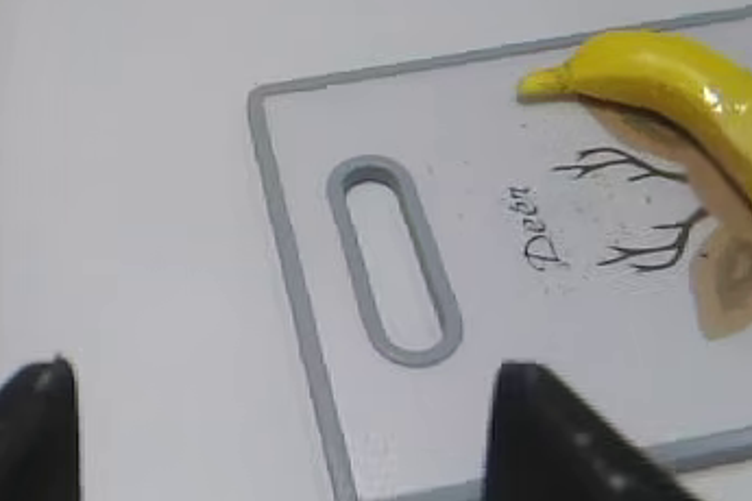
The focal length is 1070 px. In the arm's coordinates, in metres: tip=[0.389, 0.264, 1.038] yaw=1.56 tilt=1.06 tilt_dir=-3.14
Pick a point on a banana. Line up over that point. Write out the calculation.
Banana: pixel (665, 75)
Spot straight below the gripper: below the picture
Gap right in the picture ≈ 0.172 m
Gap up in the picture ≈ 0.292 m
Picture right, in the arm's axes = (cos(yaw), sin(yaw)) = (cos(1.56), sin(1.56)) = (0.011, 1.000)
Picture up, in the arm's axes = (-sin(yaw), cos(yaw)) = (-1.000, 0.011)
Move = gap right · picture right + gap up · picture up = 0.172 · (0.011, 1.000) + 0.292 · (-1.000, 0.011) = (-0.290, 0.175) m
Target = tip + move = (0.389, 0.264) + (-0.290, 0.175) = (0.099, 0.439) m
Length of the move = √((-0.290)² + 0.175²) = 0.339 m
Lined up before moving (within 0.02 m)? 0.339 ≥ 0.02, so no
